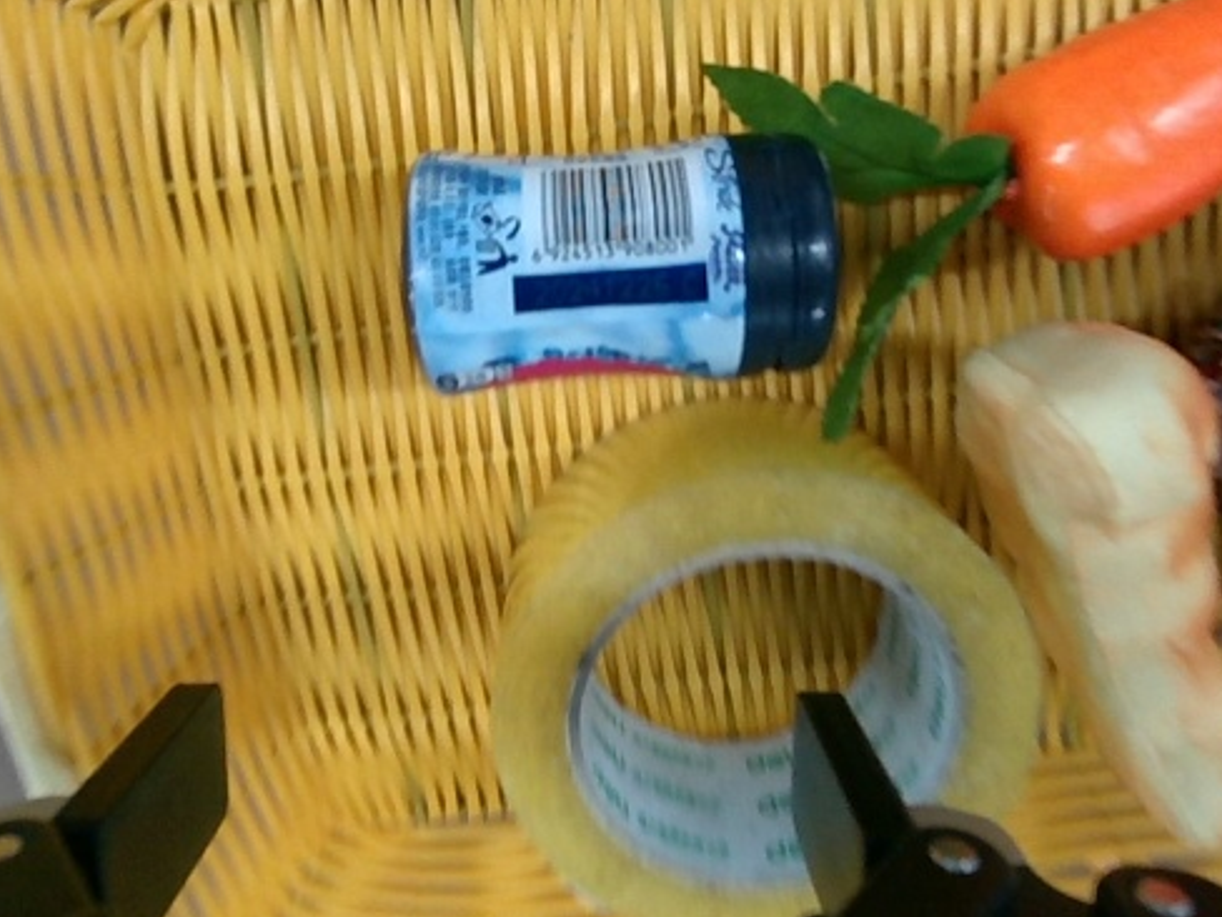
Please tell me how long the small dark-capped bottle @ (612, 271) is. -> ~7.8 centimetres
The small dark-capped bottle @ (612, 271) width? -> ~4.1 centimetres
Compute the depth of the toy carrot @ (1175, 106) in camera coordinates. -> ~18.1 centimetres
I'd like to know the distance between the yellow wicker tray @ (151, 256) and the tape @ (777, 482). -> ~14.4 centimetres
